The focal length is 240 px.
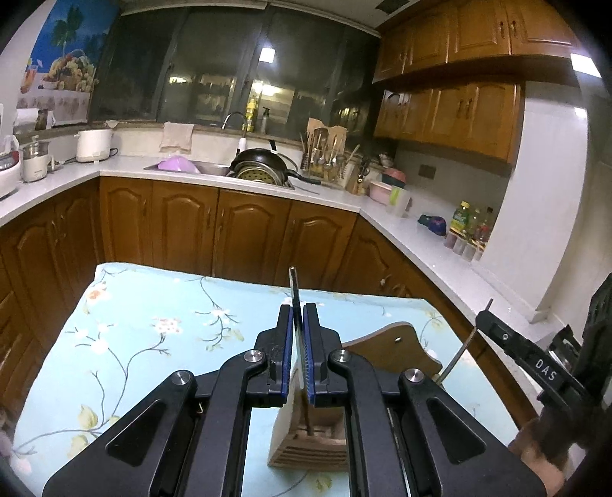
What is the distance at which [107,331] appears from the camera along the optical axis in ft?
0.837

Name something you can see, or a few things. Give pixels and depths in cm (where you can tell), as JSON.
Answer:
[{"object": "black pan", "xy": [260, 155], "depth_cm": 113.4}, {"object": "wooden utensil holder", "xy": [306, 447], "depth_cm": 13.0}, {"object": "thin metal utensil", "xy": [294, 285]}, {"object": "utensil rack", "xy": [325, 153], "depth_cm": 136.8}, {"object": "light blue floral cloth", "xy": [153, 324], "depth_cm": 30.3}]

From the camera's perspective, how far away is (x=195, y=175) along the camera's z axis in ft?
3.379

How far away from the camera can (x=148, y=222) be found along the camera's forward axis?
104.6 centimetres

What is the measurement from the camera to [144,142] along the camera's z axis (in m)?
1.302

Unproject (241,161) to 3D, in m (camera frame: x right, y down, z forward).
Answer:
(-0.271, -0.458, 1.131)

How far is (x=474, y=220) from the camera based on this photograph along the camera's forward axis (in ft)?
3.083

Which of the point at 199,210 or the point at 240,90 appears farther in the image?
the point at 240,90

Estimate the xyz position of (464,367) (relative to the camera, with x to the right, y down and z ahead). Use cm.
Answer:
(35.0, 23.8, 34.6)

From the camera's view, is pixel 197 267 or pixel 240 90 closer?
pixel 197 267

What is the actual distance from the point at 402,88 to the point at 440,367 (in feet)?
5.621

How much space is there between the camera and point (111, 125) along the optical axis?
3.755 feet

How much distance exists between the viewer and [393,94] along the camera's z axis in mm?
1316

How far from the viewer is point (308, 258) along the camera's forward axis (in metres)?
1.278

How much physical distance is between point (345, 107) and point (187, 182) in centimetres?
132.0

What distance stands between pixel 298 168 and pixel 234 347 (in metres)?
1.289

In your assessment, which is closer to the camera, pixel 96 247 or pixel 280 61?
pixel 96 247

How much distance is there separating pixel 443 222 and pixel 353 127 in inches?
40.13
